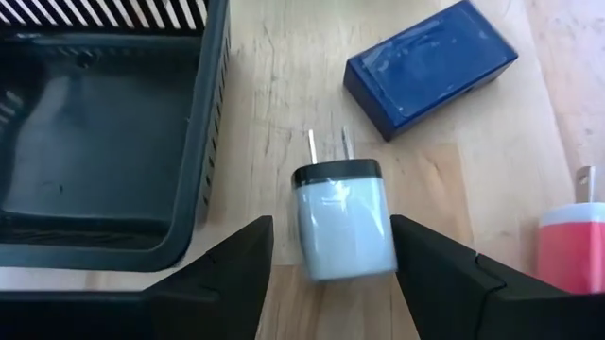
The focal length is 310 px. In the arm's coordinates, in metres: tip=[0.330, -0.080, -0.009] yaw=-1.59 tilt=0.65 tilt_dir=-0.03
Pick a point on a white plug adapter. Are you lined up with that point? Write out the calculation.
White plug adapter: pixel (342, 229)
Spot straight below the gripper: (333, 226)
Offset right in the image ≈ 0.001 m
Offset up in the image ≈ -0.004 m
Image right, in the arm's axes = (cos(yaw), sin(yaw)) = (cos(-1.59), sin(-1.59)) = (-0.019, -1.000)
Image up, in the arm's axes = (-sin(yaw), cos(yaw)) = (1.000, -0.019)
Move = offset right × image right + offset up × image up = 0.001 × (-0.019, -1.000) + (-0.004) × (1.000, -0.019) = (-0.004, -0.001) m
Goal = tip + move = (0.330, -0.080) + (-0.004, -0.001) = (0.326, -0.081) m
Distance to move = √((-0.004)² + (-0.001)²) = 0.004 m
Lined up (within 0.02 m)? 0.004 < 0.02, so yes
